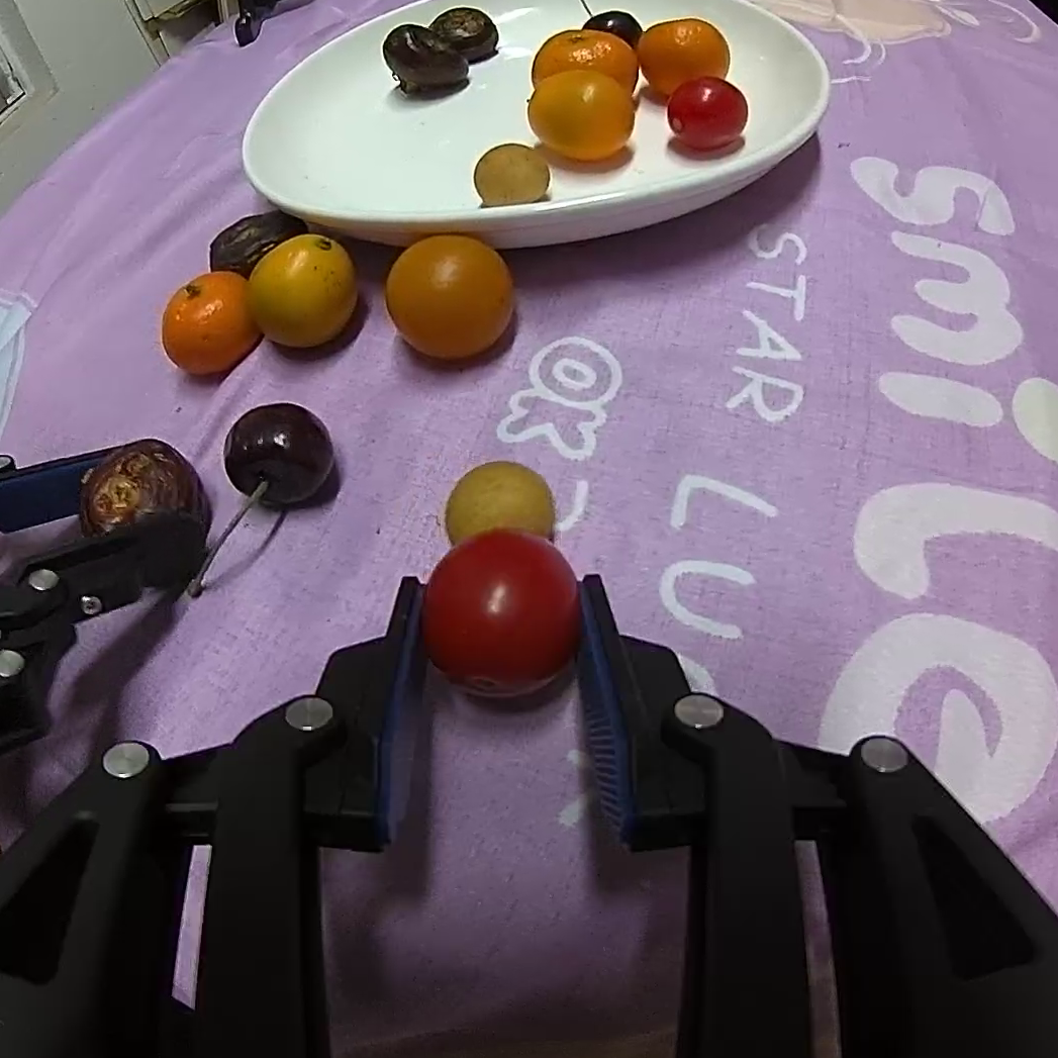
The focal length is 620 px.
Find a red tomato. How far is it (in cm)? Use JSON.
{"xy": [504, 597], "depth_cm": 10.1}
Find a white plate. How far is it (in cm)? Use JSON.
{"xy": [364, 159], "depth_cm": 25.0}
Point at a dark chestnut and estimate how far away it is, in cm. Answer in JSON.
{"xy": [420, 59], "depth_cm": 25.2}
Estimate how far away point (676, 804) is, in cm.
6.4
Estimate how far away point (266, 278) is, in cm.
17.5
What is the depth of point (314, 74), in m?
0.273
